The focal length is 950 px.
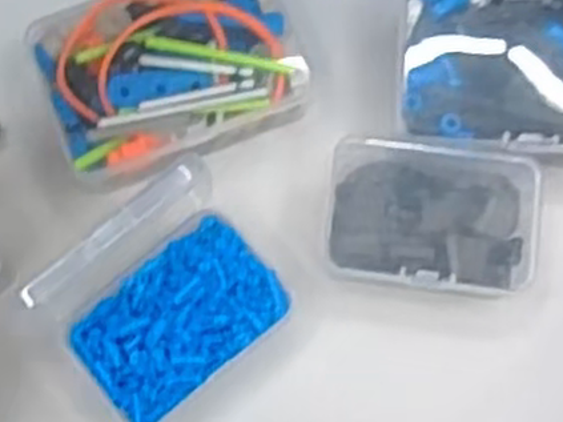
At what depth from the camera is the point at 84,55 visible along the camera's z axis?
34.7 centimetres

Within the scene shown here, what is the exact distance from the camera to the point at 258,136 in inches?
14.75

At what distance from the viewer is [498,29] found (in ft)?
1.17

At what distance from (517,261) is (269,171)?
0.326ft

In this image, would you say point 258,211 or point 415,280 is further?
point 258,211

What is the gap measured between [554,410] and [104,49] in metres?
0.21

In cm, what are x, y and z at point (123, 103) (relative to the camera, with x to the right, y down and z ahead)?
(-5.8, -3.9, 34.5)

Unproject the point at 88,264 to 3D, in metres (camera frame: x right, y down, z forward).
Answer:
(-0.068, 0.019, 0.335)

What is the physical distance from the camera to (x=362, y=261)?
1.145ft

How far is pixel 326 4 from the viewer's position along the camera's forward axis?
384mm

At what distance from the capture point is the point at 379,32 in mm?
382

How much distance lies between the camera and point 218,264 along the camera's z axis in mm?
335

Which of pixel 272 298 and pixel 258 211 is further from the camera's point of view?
pixel 258 211

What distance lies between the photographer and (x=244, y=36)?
0.35 metres

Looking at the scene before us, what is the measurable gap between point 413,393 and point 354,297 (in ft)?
0.14

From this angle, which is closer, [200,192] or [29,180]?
[200,192]

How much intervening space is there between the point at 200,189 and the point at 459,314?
11.0 centimetres

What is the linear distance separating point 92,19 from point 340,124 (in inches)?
4.10

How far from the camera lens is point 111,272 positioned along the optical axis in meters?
0.34

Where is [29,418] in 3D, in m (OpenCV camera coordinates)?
(-0.094, 0.077, 0.354)

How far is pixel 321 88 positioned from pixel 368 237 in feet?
0.22
